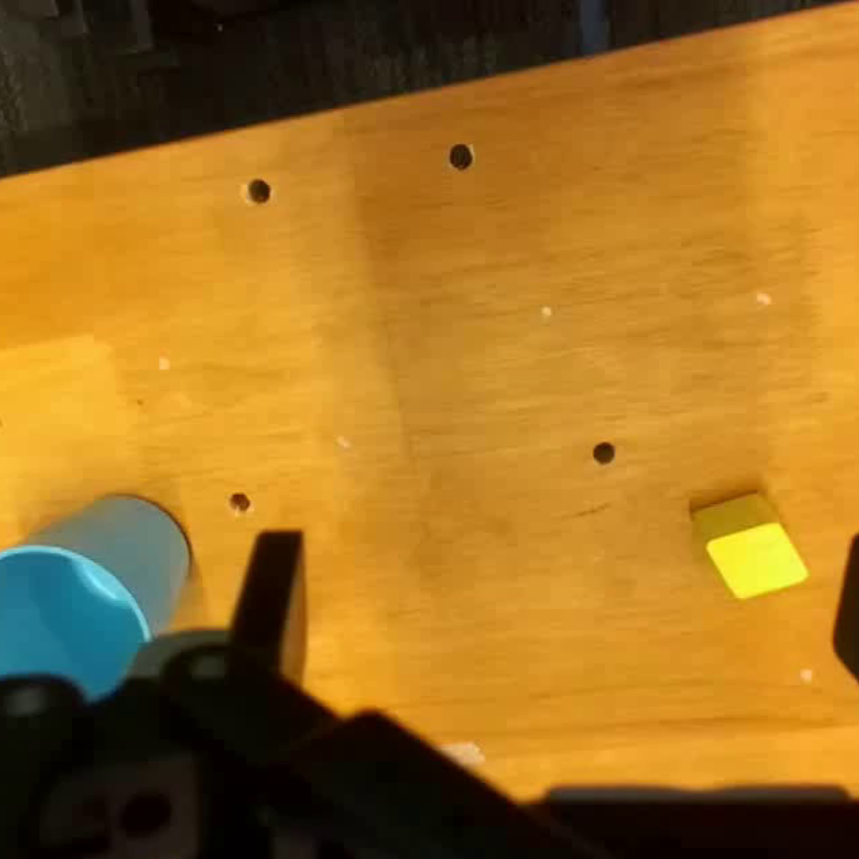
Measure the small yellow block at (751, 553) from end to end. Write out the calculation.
Actual size ≈ 3.9 cm
Opposite edges: (724, 503), (772, 590)
Apparent size = √((772 - 724)² + (590 - 503)²) = 99 px
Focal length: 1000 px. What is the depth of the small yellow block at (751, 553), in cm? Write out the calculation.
Distance from the camera = focal length × actual size / apparent size = 1000 × 3.9 / 99 = 39.4 cm
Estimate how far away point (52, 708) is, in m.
0.104
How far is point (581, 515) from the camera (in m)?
0.424
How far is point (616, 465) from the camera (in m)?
0.416
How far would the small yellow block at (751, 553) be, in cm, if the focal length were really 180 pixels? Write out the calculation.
Distance from the camera = focal length × actual size / apparent size = 180 × 3.9 / 99 = 7.1 cm
